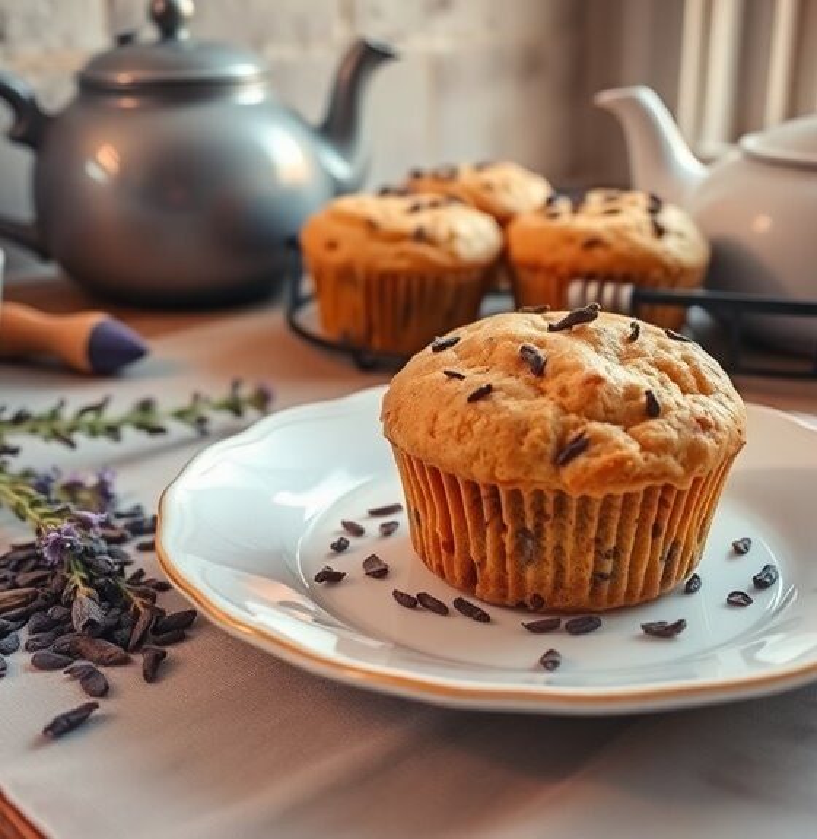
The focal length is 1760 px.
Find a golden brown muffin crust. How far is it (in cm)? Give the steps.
Pixel: (566, 406)
Endpoints: (385, 400), (744, 415)
Size in the image = √((744 - 385)² + (415 - 400)²) = 359 px
True size ≈ 8.1 cm
Distance = focal length · true size / size in the image = 1760 · 8.1 / 359 = 39.7 cm
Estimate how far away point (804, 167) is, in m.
0.583
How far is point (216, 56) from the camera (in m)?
0.657
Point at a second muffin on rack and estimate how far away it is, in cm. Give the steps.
Pixel: (399, 267)
Endpoints: (314, 279), (499, 254)
Size in the image = √((499 - 314)² + (279 - 254)²) = 187 px
True size ≈ 6.4 cm
Distance = focal length · true size / size in the image = 1760 · 6.4 / 187 = 60.2 cm
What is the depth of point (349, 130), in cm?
70.6
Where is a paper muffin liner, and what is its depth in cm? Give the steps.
Pixel: (558, 539)
Endpoints: (412, 533), (703, 544)
Size in the image = √((703 - 412)² + (544 - 533)²) = 291 px
True size ≈ 6.7 cm
Distance = focal length · true size / size in the image = 1760 · 6.7 / 291 = 40.5 cm
